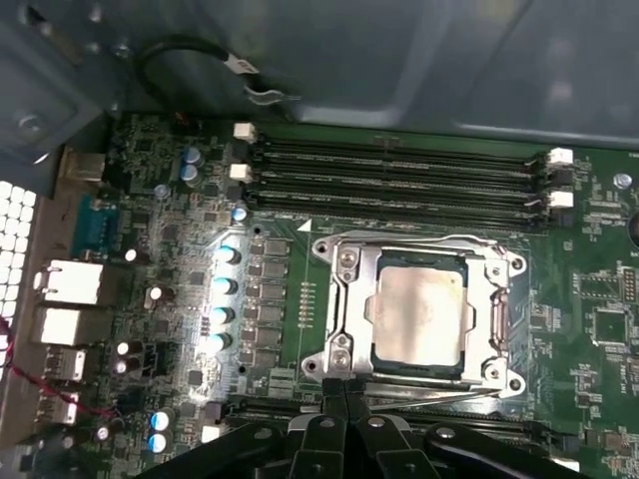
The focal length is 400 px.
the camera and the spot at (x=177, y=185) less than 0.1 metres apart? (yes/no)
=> No
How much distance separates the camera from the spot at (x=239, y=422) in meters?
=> 0.172
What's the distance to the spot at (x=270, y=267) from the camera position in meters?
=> 0.185
